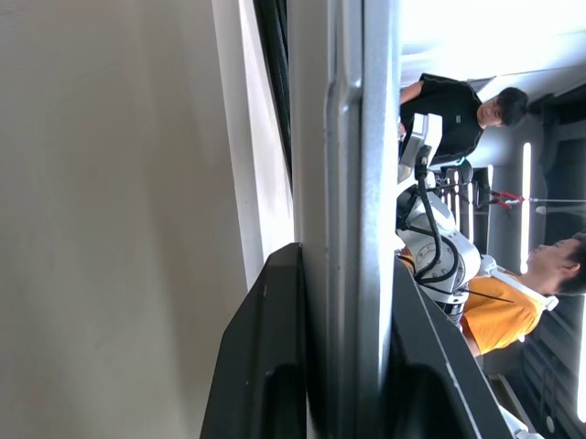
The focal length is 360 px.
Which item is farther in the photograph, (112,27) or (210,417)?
(112,27)

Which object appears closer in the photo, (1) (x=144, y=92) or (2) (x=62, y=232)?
(2) (x=62, y=232)

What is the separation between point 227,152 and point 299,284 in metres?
0.105

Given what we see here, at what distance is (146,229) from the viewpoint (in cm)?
11.5

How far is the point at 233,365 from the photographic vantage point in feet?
0.200

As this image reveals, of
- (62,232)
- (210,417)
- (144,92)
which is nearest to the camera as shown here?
(210,417)

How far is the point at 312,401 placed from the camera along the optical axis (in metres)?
0.068

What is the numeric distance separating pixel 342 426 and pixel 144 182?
0.301 ft

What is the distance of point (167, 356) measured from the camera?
11.7 centimetres

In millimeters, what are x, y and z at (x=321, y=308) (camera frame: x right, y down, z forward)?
(5, 16, 63)

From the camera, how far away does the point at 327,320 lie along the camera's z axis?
0.062 m

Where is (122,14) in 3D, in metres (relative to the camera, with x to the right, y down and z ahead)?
(-0.056, -0.067, 0.117)

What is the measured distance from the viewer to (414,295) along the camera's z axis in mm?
71

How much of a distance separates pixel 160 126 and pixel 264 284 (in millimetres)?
82

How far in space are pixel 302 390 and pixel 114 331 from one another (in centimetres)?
6.7

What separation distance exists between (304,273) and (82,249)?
62 mm

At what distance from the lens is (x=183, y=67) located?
0.143 m

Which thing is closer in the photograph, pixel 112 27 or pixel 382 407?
pixel 382 407

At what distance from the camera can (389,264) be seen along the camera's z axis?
2.37 inches

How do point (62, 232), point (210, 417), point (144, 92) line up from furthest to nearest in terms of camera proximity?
point (144, 92)
point (62, 232)
point (210, 417)

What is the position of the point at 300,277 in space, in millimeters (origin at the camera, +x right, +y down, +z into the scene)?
(1, 12, 74)

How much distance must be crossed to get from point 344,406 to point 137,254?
0.256ft

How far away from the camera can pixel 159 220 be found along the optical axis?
0.121m
